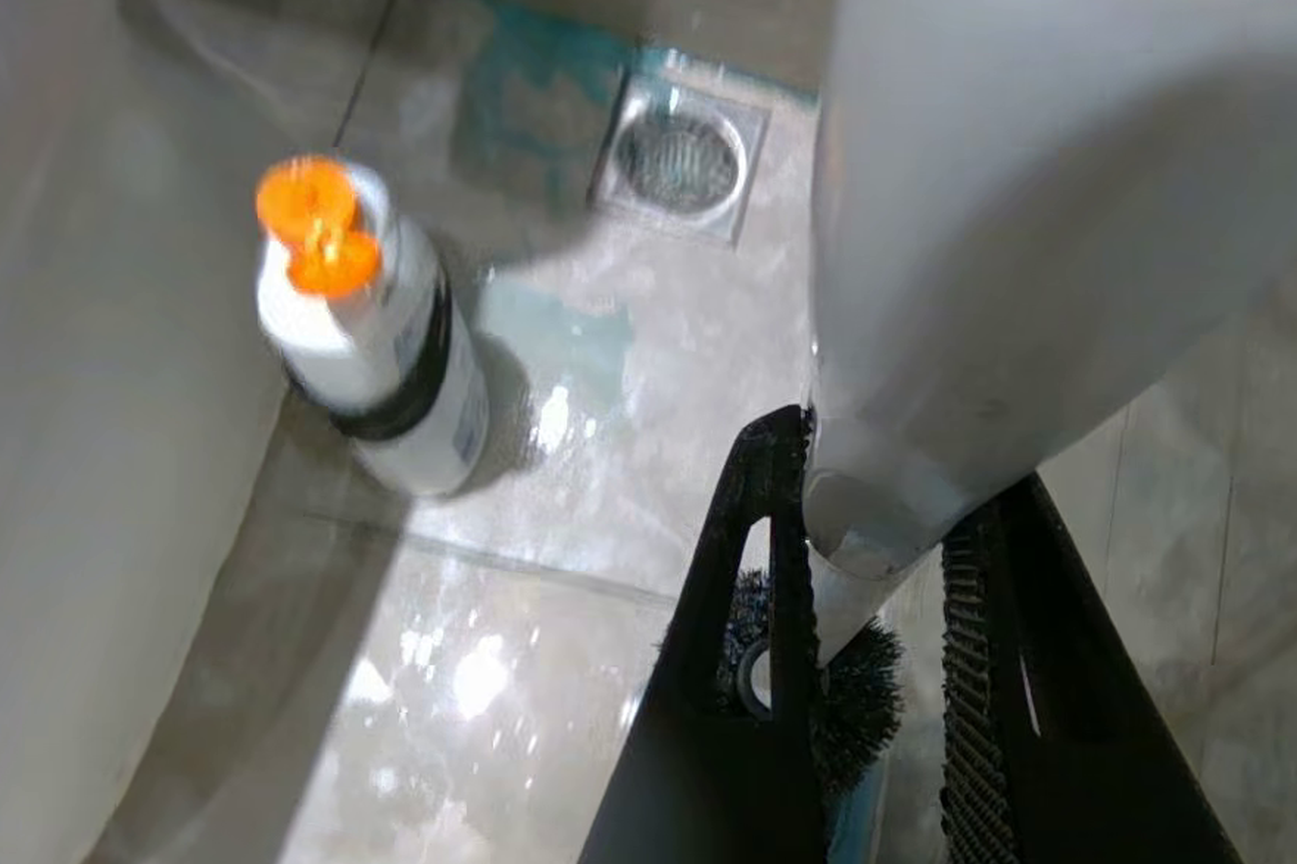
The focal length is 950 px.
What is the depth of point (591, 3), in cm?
62.5
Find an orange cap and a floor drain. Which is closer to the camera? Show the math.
Orange cap: pixel (308, 196), depth ≈ 31.6 cm
Floor drain: pixel (674, 152), depth ≈ 62.8 cm
Comparison: 31.6 < 62.8
Closer: orange cap
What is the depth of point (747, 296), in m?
0.609
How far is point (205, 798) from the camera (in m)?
0.501
